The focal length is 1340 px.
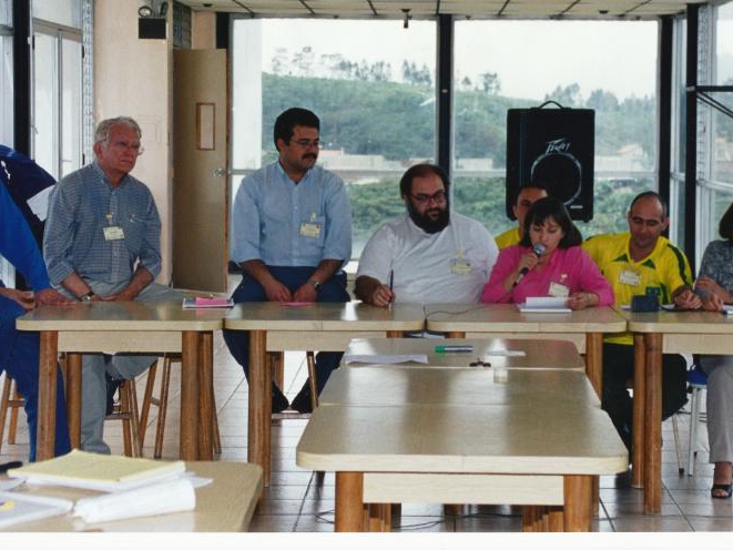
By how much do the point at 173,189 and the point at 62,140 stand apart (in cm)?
184

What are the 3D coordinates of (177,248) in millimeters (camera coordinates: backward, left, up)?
(-13472, 1882, 260)

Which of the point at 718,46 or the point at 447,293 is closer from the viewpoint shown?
the point at 447,293

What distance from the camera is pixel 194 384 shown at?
537 centimetres

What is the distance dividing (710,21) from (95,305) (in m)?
8.27

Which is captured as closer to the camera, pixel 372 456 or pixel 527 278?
pixel 372 456

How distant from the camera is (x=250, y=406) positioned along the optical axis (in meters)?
5.57

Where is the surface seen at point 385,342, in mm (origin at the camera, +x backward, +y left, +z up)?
(-4648, -65, -232)

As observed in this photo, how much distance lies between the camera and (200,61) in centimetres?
1304

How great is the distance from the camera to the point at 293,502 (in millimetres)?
5406

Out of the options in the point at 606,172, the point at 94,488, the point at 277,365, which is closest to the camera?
the point at 94,488

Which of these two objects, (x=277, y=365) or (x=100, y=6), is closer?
(x=277, y=365)

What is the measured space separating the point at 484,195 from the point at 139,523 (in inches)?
471

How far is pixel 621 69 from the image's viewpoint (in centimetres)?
1400

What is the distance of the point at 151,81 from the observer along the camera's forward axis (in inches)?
509

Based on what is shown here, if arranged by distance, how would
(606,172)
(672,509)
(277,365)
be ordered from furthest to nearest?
(606,172) → (277,365) → (672,509)

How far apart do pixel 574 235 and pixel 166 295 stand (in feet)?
6.47

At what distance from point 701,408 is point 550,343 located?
10.5ft

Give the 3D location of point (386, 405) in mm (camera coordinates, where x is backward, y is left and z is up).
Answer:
(-3439, -51, -333)

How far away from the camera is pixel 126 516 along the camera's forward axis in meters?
2.36

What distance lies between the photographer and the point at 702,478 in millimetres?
5857

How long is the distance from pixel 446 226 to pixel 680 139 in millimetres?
7967

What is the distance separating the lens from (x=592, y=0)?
12.5 m
